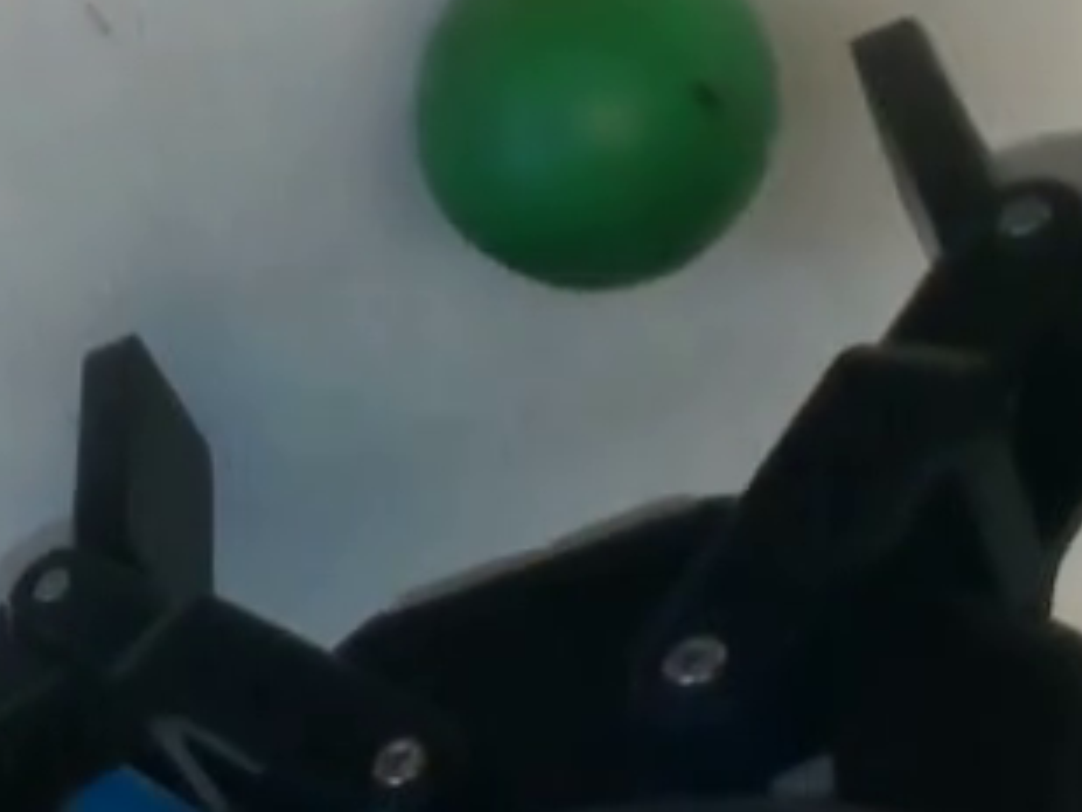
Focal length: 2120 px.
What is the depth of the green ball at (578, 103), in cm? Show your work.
True span ≈ 4.2 cm
Edges: (418, 103), (775, 103)
Span in pixels = 775 − 418 = 357 px
Distance from the camera = focal length × true span ÷ span in pixels = 2120 × 4.2 ÷ 357 = 24.9 cm
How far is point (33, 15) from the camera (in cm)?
28.1
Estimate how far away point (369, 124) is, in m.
0.289
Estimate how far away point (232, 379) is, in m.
0.319
